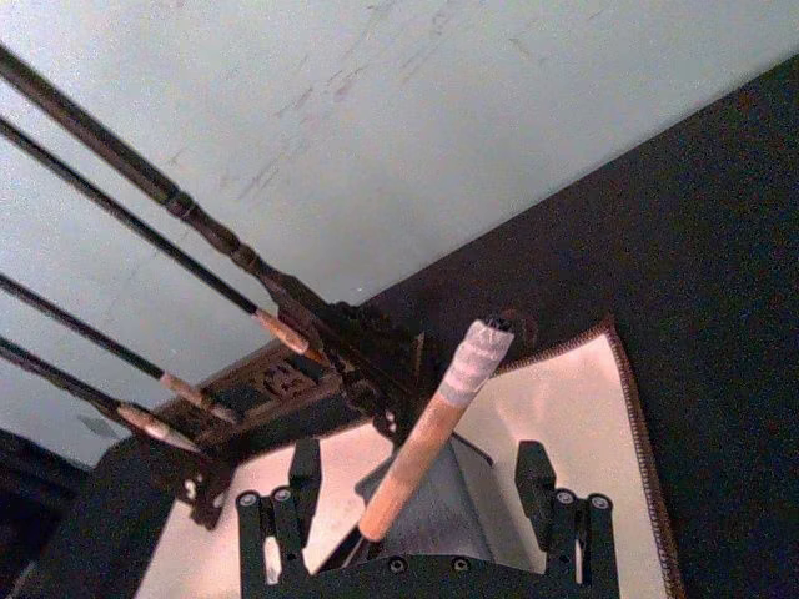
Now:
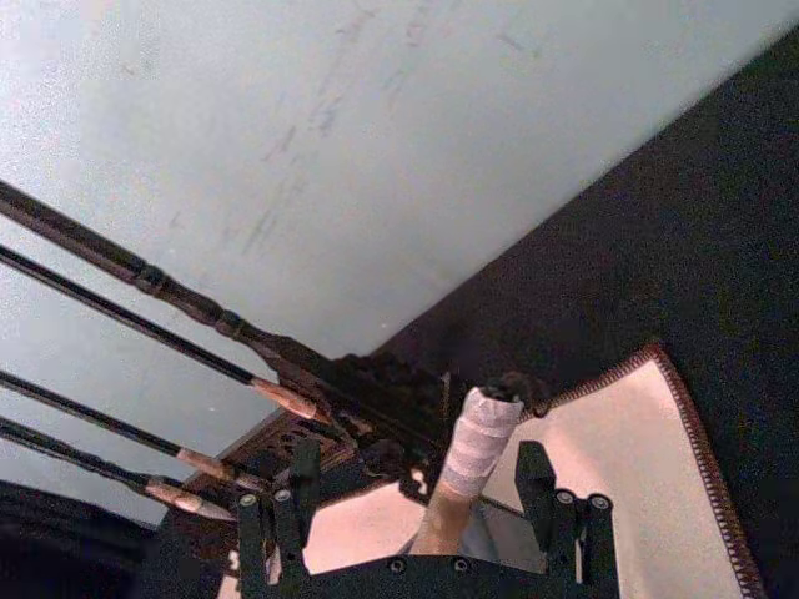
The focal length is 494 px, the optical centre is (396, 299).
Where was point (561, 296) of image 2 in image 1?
[530, 278]
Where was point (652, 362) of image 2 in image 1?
[603, 336]
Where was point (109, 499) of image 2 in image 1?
[44, 433]
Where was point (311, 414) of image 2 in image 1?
[303, 349]
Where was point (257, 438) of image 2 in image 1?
[240, 371]
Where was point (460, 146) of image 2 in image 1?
[460, 132]
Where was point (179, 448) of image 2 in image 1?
[162, 372]
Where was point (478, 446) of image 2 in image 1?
[475, 365]
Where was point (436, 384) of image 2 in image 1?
[411, 341]
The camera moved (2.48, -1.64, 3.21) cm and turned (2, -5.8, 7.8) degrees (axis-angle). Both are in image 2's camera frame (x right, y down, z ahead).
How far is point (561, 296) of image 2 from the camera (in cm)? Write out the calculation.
In image 1: (530, 278)
Lens distortion: small
Corrected for the turn = (530, 278) rotated by (-2, 5.8, -7.8) degrees = (582, 273)
Disparity in y = 273 − 296 = -23 px
Pixels from centre = 273 − 299 = -26 px
Depth = (focal length × move down − pixels from centre × move ahead) / disparity = (494 × (-1.64) − (-26) × 3.21) / (-23) = (-810.16 − (-83.46)) / (-23) = -726.7 / (-23) = 31.6 cm
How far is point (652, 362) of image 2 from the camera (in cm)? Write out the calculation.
In image 1: (603, 336)
Lens distortion: small
Corrected for the turn = (603, 336) rotated by (-2, 5.8, -7.8) degrees = (670, 322)
Disparity in y = 322 − 362 = -40 px
Pixels from centre = 322 − 299 = 23 px
Depth = (focal length × move down − pixels from centre × move ahead) / disparity = (494 × (-1.64) − 23 × 3.21) / (-40) = (-810.16 − 73.83) / (-40) = -883.99 / (-40) = 22.1 cm
